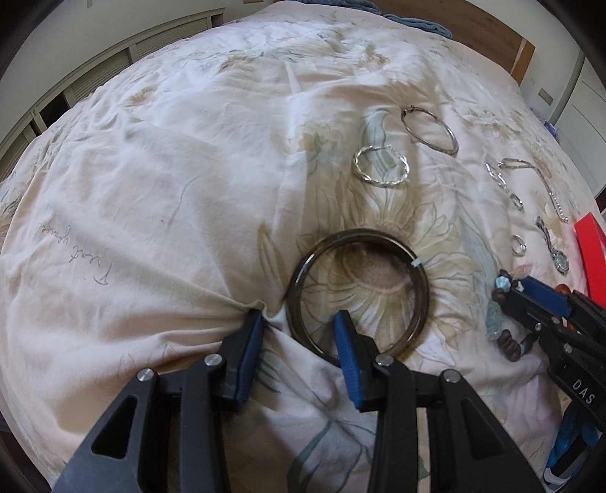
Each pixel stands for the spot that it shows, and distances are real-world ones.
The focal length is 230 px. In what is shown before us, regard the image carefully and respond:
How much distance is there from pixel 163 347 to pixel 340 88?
227mm

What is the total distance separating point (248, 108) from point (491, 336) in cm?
22.8

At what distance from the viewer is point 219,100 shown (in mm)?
153

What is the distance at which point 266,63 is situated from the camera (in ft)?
0.644

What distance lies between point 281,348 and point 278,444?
0.047 m

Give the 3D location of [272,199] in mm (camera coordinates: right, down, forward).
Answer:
(-14, -27, 110)

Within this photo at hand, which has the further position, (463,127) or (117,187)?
(463,127)

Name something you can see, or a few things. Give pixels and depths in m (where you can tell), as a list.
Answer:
- floral quilt (151,189): 0.115 m
- dark brown bangle (418,299)

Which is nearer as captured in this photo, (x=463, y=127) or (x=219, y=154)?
(x=219, y=154)

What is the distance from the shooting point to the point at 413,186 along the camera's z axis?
0.145 meters

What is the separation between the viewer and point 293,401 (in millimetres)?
88

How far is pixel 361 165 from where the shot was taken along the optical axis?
0.138 metres

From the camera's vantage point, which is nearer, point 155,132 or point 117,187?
point 117,187

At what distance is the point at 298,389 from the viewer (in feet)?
0.299

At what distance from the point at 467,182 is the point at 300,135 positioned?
0.488 feet

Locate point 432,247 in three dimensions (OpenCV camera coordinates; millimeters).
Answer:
(79, -4, 122)

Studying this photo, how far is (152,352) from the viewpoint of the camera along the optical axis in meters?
0.084

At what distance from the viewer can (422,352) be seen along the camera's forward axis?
0.309ft
